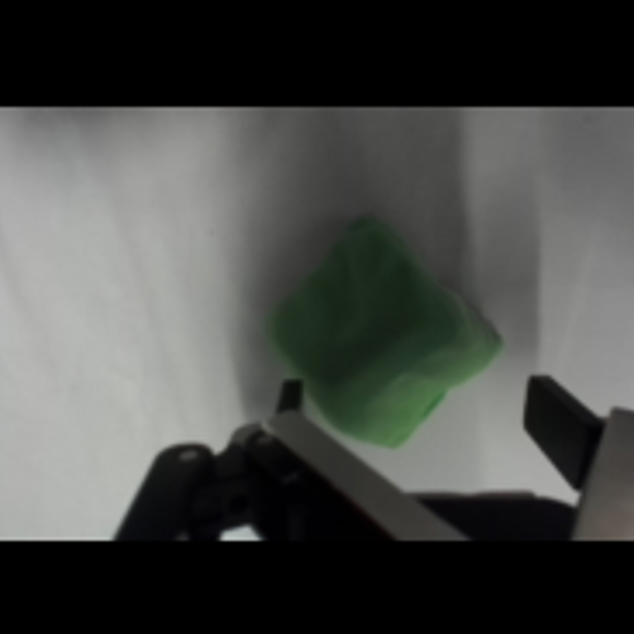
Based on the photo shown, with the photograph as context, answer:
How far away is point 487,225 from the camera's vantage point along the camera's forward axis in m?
0.20

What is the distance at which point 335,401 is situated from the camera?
0.586 ft

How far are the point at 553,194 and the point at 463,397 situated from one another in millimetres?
108

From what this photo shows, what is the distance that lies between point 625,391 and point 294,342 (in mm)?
178

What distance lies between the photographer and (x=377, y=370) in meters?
0.17

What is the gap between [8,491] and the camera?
9.16 inches

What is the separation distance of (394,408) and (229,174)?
0.424ft

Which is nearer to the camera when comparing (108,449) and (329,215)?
(329,215)

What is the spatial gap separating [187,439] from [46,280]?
104 mm

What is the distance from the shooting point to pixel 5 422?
22.2 cm

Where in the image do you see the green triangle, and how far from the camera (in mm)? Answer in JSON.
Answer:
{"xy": [384, 335], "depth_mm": 174}

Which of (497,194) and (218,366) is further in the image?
(218,366)

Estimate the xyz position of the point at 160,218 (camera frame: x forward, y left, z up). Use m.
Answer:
(0.196, 0.072, 0.045)

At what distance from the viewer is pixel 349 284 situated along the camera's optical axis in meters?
0.19

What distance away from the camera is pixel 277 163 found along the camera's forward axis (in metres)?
0.19

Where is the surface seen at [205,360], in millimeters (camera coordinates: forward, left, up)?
(213, 57, -22)

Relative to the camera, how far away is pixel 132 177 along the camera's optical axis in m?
0.19
